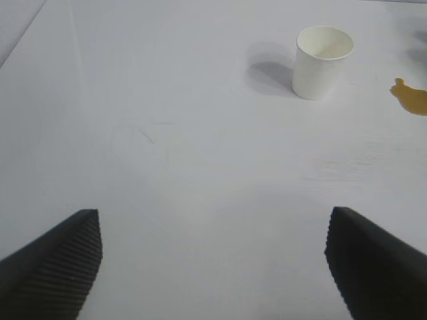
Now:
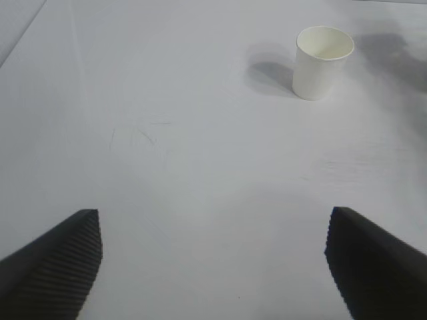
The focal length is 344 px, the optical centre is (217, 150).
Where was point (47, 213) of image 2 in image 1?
[47, 212]
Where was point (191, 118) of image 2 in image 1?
[191, 118]
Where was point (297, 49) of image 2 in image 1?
[297, 48]
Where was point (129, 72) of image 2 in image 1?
[129, 72]
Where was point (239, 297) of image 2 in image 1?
[238, 297]
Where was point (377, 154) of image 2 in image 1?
[377, 154]
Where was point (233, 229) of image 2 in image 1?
[232, 229]
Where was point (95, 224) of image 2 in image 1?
on the gripper
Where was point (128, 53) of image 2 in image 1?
[128, 52]
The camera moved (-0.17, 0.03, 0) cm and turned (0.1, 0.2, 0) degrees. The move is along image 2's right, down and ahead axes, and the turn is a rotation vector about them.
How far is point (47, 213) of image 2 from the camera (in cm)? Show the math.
In image 1: (47, 212)
Lens distortion: small
Corrected for the turn = (47, 212) rotated by (-0.1, -0.2, 0) degrees = (45, 213)
Parallax in x = 45 - 47 = -2 px, too small to triangulate
Depth by eye: about 39.1 cm
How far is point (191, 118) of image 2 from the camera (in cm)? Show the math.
In image 1: (191, 118)
Lens distortion: small
Corrected for the turn = (191, 118) rotated by (-0.1, -0.2, 0) degrees = (190, 119)
Parallax in x = 190 - 191 = -1 px, too small to triangulate
Depth by eye: about 48.2 cm
